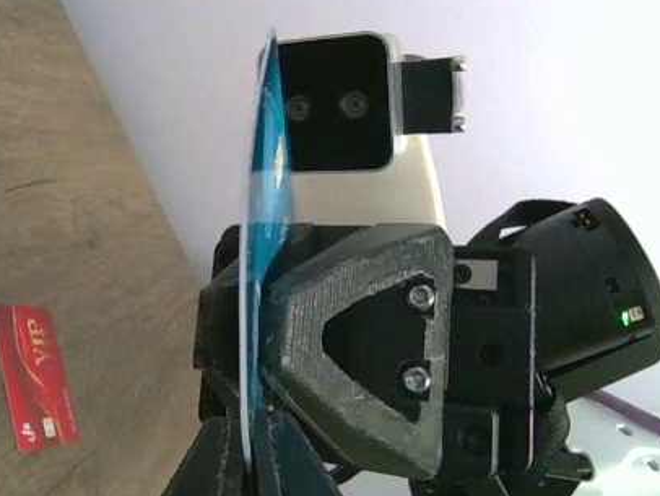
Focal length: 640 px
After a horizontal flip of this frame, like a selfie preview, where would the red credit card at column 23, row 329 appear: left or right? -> Right.
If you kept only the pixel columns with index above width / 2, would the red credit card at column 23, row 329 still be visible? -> No.
